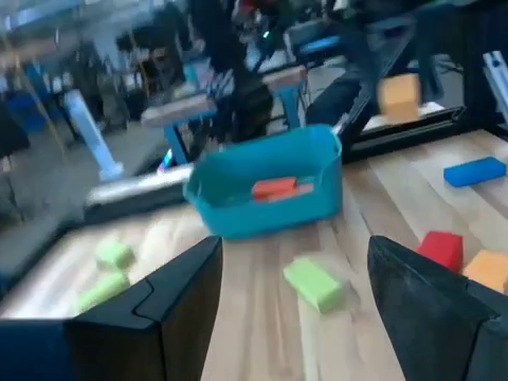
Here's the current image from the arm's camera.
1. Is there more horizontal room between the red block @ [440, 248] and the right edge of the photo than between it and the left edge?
no
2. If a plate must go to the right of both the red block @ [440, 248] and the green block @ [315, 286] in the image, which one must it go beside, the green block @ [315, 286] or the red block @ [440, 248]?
the red block
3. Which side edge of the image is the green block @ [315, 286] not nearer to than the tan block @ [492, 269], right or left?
right
